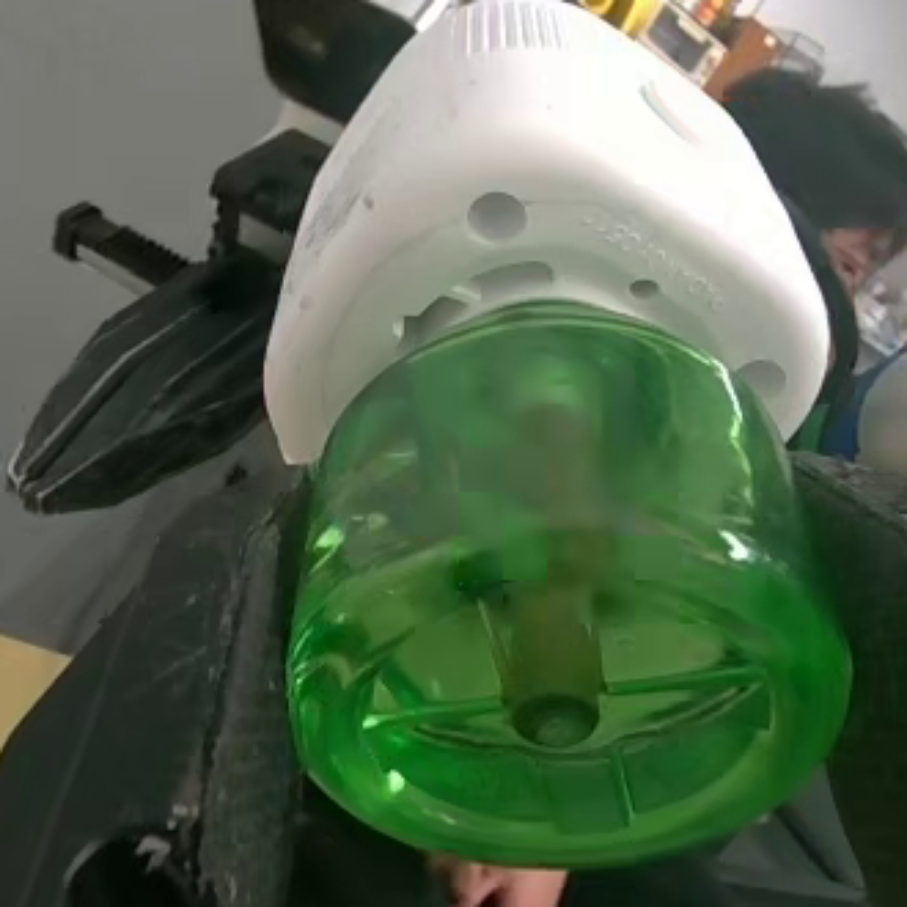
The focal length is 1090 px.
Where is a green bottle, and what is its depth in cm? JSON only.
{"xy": [564, 658], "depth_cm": 7.9}
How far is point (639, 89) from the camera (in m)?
0.11
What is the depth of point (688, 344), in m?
0.10
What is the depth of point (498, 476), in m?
0.08
